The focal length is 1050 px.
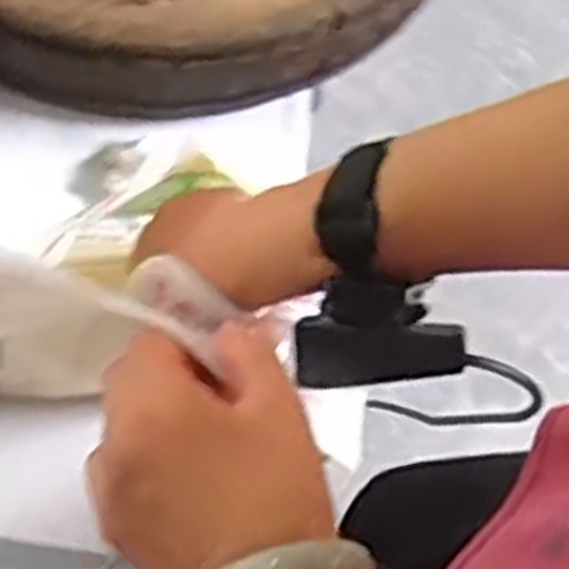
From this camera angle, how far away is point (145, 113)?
27.47 inches

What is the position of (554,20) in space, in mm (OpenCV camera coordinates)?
(460, -454, 1831)

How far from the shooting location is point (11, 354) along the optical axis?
586 mm

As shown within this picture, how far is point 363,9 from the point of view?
0.692m

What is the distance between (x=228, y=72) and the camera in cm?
67.1

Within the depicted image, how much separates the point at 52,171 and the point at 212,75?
0.125 metres

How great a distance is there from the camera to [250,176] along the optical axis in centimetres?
70.6

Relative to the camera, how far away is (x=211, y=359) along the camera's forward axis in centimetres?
42.5

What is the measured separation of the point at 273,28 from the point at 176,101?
8.3cm

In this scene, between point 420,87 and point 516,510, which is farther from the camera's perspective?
point 420,87

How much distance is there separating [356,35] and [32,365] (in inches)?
12.03

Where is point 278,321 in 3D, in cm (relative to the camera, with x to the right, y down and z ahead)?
(-0.3, 1.7, 48.9)

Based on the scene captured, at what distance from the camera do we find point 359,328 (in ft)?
1.447

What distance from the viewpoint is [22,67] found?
2.232 feet

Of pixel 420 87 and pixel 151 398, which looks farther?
pixel 420 87

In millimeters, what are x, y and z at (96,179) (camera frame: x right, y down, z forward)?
(-122, -68, 674)

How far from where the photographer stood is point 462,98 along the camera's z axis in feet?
5.575

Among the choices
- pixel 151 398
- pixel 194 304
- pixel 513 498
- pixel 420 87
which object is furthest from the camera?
pixel 420 87

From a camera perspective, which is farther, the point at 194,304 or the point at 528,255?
the point at 194,304

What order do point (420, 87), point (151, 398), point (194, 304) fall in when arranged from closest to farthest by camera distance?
1. point (151, 398)
2. point (194, 304)
3. point (420, 87)

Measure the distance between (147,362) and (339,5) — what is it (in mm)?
363

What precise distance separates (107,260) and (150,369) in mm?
247

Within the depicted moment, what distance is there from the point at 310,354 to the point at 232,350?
0.040 m
